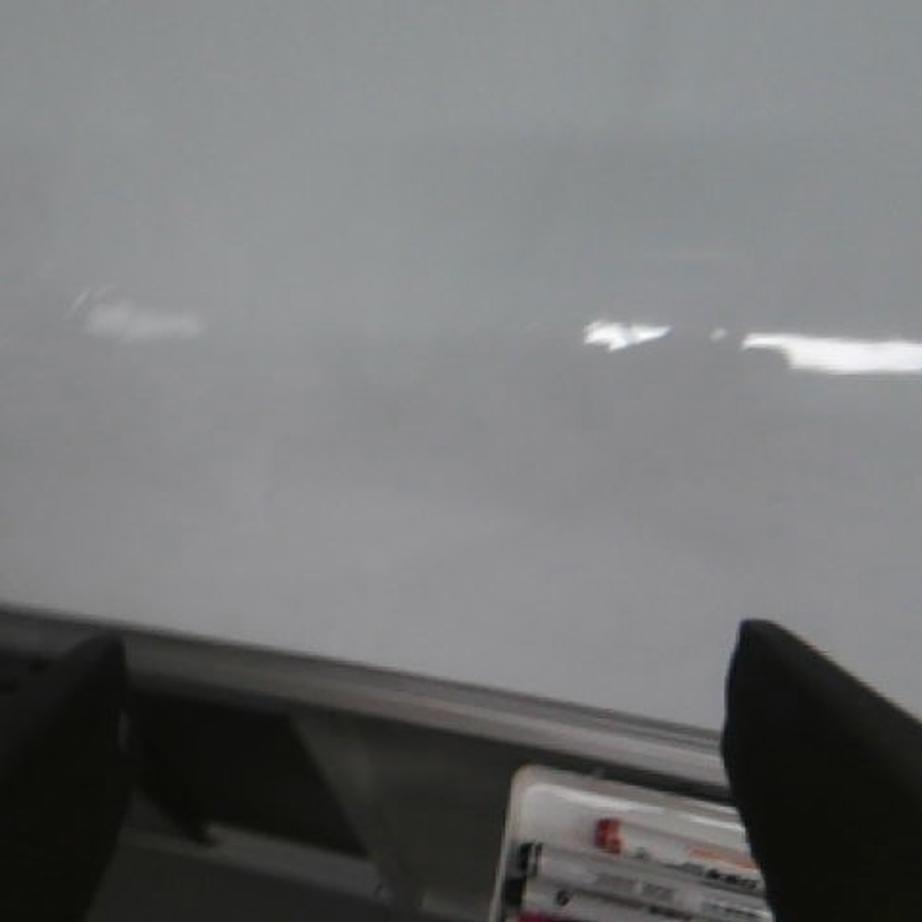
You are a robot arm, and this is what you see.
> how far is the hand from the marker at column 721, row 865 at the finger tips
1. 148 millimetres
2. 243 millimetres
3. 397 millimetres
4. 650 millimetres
2
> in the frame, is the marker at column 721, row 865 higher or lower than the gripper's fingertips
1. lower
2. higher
1
